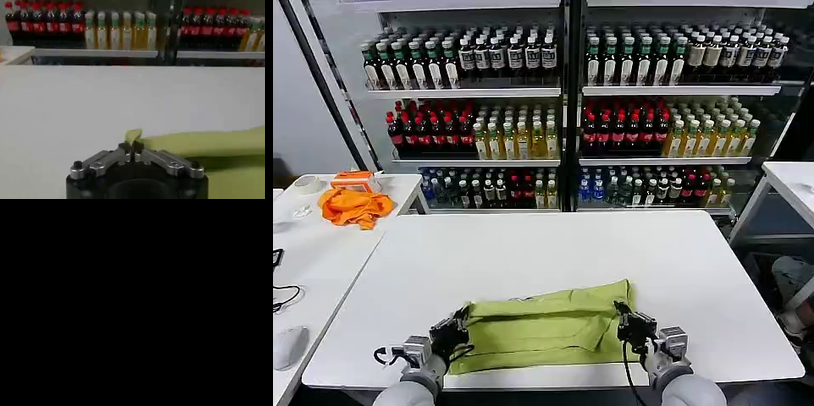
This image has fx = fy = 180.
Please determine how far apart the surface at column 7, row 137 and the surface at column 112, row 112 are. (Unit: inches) I get 6.9 inches.
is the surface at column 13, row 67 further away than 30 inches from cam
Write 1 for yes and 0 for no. 0
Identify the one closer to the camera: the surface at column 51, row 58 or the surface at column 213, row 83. The surface at column 213, row 83 is closer.
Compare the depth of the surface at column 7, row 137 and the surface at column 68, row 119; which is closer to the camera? The surface at column 7, row 137 is closest.
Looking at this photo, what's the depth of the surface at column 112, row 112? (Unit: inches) The surface at column 112, row 112 sits about 13.4 inches away.
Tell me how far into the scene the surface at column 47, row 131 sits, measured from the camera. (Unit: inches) It's 10.8 inches away.
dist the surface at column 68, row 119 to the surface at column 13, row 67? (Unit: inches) Close to 14.0 inches.
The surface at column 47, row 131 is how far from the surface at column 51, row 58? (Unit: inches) I'd say 42.3 inches.
